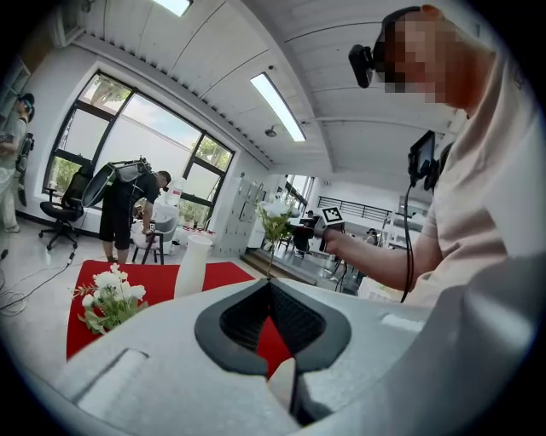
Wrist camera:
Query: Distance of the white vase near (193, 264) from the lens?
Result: about 0.35 m
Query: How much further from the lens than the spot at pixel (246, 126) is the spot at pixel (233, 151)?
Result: about 0.68 m
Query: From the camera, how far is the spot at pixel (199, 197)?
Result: about 2.83 m
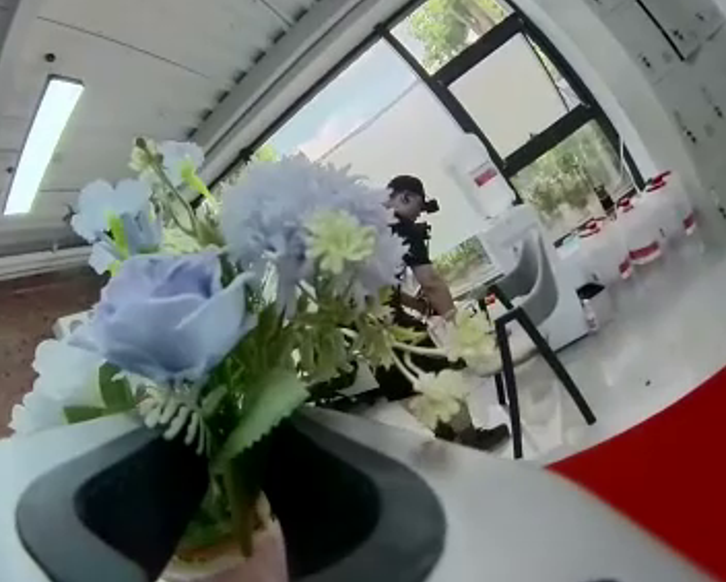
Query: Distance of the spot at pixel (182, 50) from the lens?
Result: about 1.51 m
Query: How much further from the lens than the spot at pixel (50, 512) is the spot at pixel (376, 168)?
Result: about 2.61 m
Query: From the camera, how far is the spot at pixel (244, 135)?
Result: about 2.54 m
